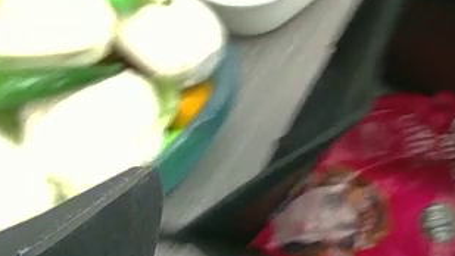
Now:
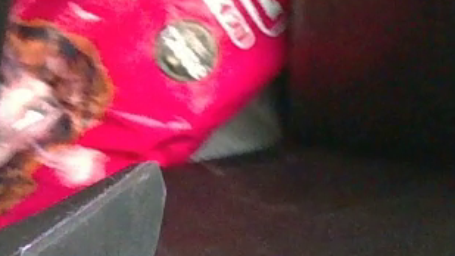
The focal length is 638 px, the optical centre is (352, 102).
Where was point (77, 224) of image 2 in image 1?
on the gripper
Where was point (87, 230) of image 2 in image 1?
on the gripper
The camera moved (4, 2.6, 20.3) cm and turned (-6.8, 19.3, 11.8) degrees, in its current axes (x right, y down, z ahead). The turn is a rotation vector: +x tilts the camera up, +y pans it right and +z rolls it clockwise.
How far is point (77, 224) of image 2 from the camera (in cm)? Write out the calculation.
Same point in image 1: it moves with the camera, so can't triangulate
Depth: about 10.4 cm
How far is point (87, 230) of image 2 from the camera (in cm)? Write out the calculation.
Same point in image 1: it moves with the camera, so can't triangulate
Depth: about 10.8 cm
